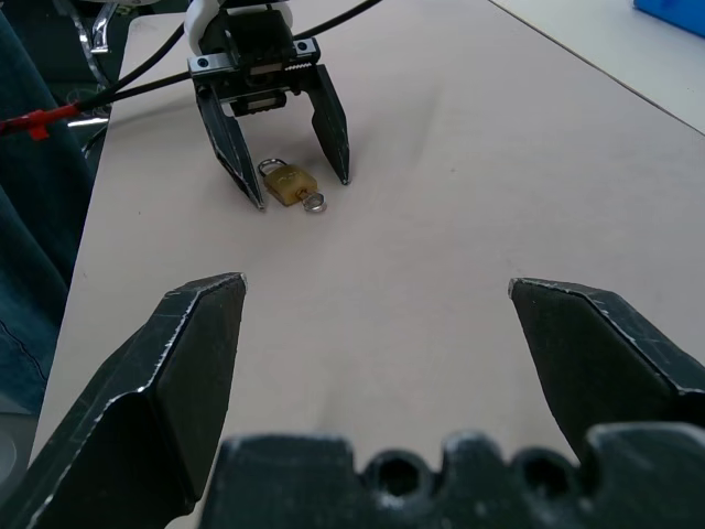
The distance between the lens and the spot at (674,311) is 18.9 centimeters.
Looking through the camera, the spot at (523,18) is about 41.3 centimeters away.
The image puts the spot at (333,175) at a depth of 26.3 centimeters.
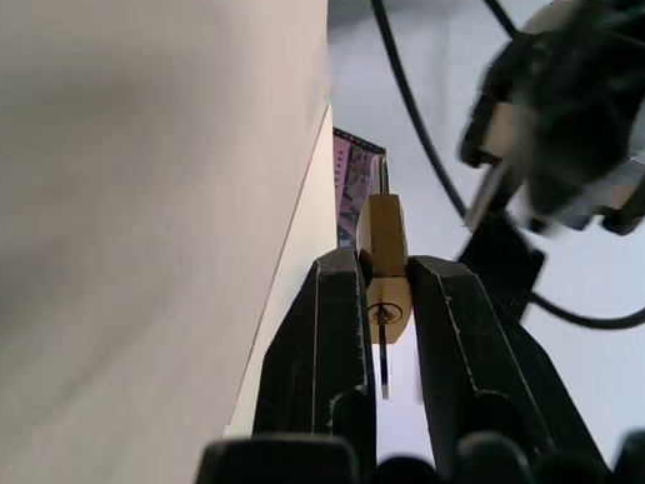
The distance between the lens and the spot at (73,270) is 16.1 centimeters.
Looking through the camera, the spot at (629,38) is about 11.1 centimeters away.
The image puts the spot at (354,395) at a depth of 6.1 centimeters.
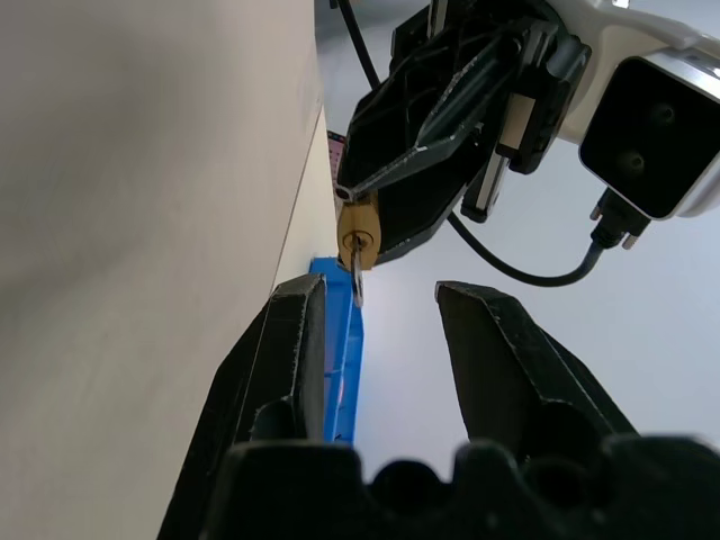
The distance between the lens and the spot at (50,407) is 15.6 centimeters.
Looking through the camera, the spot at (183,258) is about 23.7 centimeters away.
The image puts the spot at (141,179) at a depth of 19.3 centimeters.
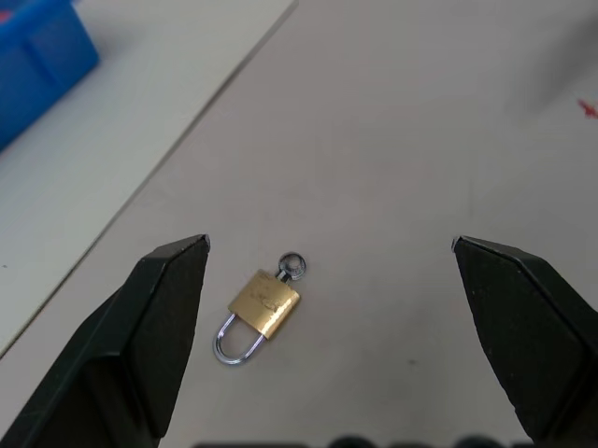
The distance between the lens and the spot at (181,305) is 7.8 centimeters.
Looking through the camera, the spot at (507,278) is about 7.8 centimeters away.
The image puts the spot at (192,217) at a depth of 20.2 centimeters.
